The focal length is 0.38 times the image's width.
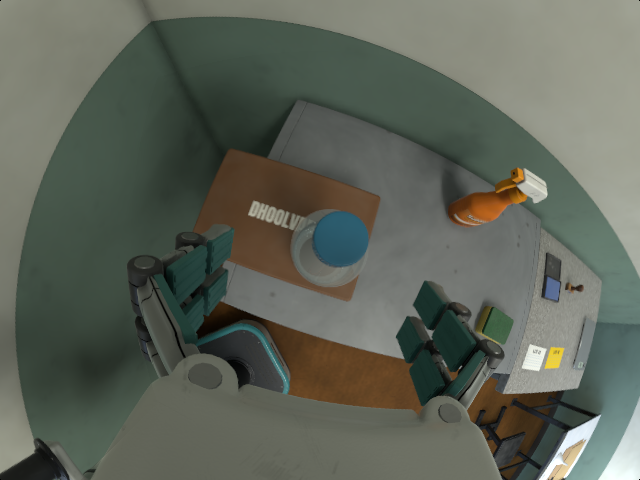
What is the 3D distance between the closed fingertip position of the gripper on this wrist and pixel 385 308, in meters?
0.319

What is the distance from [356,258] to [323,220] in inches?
1.32

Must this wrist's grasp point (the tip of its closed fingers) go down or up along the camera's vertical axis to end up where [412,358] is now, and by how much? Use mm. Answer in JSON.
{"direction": "down", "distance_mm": 42}

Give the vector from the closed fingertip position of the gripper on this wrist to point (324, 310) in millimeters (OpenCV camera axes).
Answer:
(6, 95, 270)

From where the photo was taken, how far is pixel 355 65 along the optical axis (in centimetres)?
33.5

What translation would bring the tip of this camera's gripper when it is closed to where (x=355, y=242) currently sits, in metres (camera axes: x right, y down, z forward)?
(0.022, -0.029, 0.014)

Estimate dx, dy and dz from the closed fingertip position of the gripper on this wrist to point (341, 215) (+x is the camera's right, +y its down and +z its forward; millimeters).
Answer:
(13, -47, 16)

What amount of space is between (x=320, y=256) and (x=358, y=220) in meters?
0.036

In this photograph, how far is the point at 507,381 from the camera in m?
0.455

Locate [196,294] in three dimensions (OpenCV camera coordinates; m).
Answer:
(-0.064, 0.028, 0.111)

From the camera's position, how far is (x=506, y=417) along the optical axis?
4.168 feet

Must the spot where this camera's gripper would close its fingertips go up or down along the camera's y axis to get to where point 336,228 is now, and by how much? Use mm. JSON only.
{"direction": "up", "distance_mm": 38}

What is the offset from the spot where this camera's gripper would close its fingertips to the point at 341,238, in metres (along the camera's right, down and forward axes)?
(0.013, -0.032, 0.013)

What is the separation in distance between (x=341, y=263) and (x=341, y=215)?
0.106 feet

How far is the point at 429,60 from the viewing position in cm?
27.0

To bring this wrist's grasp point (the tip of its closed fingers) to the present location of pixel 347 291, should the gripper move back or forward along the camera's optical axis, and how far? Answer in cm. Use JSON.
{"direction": "forward", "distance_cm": 19.4}

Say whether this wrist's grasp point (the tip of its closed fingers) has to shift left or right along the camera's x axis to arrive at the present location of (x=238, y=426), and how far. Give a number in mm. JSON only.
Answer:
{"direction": "left", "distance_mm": 16}

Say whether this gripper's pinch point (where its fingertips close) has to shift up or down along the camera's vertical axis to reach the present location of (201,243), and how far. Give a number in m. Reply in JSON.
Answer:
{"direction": "up", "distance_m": 0.029}

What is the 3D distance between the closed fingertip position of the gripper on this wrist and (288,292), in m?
0.282

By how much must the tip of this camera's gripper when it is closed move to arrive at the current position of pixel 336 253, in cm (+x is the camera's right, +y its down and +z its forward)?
(0.9, -2.2, 1.2)
